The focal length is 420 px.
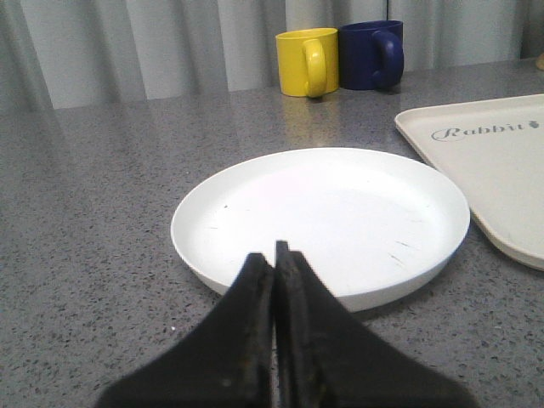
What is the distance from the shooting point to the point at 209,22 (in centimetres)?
66.1

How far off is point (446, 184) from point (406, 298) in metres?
0.10

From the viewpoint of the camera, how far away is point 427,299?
20.9 centimetres

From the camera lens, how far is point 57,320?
227 millimetres

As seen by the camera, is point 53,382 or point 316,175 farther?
point 316,175

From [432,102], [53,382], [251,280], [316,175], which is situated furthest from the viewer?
[432,102]

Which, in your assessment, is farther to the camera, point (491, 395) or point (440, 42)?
point (440, 42)

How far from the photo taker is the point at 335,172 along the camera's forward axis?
0.34 m

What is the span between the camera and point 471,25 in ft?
2.08

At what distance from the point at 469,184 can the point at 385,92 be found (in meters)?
0.29

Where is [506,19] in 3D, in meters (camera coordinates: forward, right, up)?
(0.625, 0.347, 0.247)

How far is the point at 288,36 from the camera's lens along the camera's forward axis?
62.2cm

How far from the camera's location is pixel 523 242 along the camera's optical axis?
238 millimetres

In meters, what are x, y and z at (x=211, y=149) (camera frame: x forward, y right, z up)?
(0.443, -0.065, 0.038)

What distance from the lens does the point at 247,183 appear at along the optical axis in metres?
0.34

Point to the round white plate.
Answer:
[323, 217]

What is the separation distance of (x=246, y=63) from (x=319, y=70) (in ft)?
0.57

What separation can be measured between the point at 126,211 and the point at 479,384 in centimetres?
26.8
